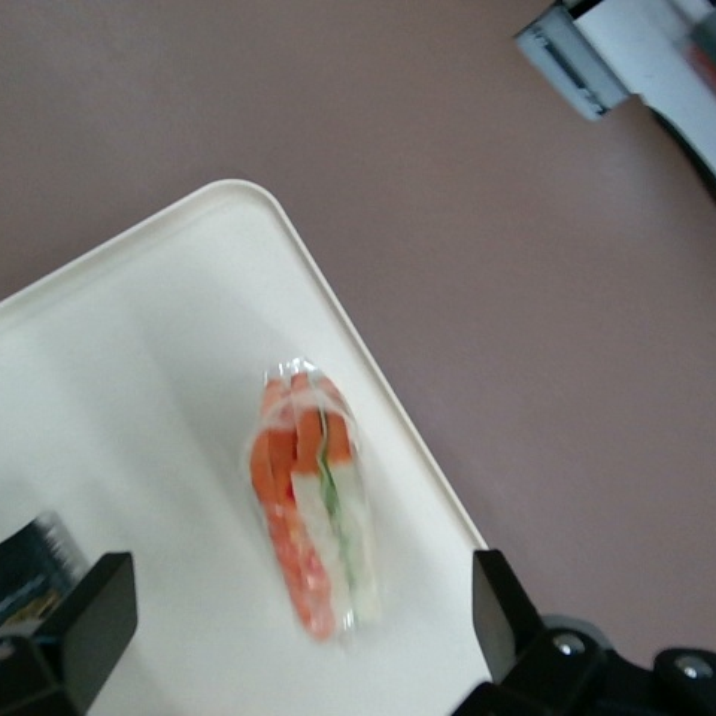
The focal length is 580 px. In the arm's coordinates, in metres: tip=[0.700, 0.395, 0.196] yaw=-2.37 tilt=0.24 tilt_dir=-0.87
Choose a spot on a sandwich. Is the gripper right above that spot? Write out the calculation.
Sandwich: pixel (309, 513)
Spot straight below the gripper: (321, 503)
Offset right in the image ≈ -0.006 m
Offset up in the image ≈ -0.005 m
Image right, in the arm's axes = (cos(yaw), sin(yaw)) = (cos(-2.37), sin(-2.37)) = (-0.717, -0.697)
Image up, in the arm's axes = (-sin(yaw), cos(yaw)) = (0.697, -0.717)
Move = offset right × image right + offset up × image up = -0.006 × (-0.717, -0.697) + (-0.005) × (0.697, -0.717) = (0.001, 0.008) m
Goal = tip + move = (0.700, 0.395) + (0.001, 0.008) = (0.701, 0.403) m
Distance to move = √(0.001² + 0.008²) = 0.008 m
Lined up (within 0.02 m)? 0.008 < 0.02, so yes
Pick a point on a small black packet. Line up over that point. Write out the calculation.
Small black packet: pixel (18, 575)
Spot straight below the gripper: (321, 503)
Offset right in the image ≈ -0.166 m
Offset up in the image ≈ -0.044 m
Image right, in the arm's axes = (cos(yaw), sin(yaw)) = (cos(-2.37), sin(-2.37)) = (-0.717, -0.697)
Image up, in the arm's axes = (-sin(yaw), cos(yaw)) = (0.697, -0.717)
Move = offset right × image right + offset up × image up = -0.166 × (-0.717, -0.697) + (-0.044) × (0.697, -0.717) = (0.088, 0.147) m
Goal = tip + move = (0.700, 0.395) + (0.088, 0.147) = (0.788, 0.542) m
Distance to move = √(0.088² + 0.147²) = 0.171 m
Lined up before the move (within 0.02 m)? 0.171 ≥ 0.02, so no
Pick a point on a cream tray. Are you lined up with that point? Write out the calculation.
Cream tray: pixel (130, 390)
Spot straight below the gripper: (321, 503)
Offset right in the image ≈ -0.117 m
Offset up in the image ≈ 0.057 m
Image right, in the arm's axes = (cos(yaw), sin(yaw)) = (cos(-2.37), sin(-2.37)) = (-0.717, -0.697)
Image up, in the arm's axes = (-sin(yaw), cos(yaw)) = (0.697, -0.717)
Move = offset right × image right + offset up × image up = -0.117 × (-0.717, -0.697) + 0.057 × (0.697, -0.717) = (0.124, 0.041) m
Goal = tip + move = (0.700, 0.395) + (0.124, 0.041) = (0.824, 0.436) m
Distance to move = √(0.124² + 0.041²) = 0.131 m
Lined up (within 0.02 m)? 0.131 ≥ 0.02, so no
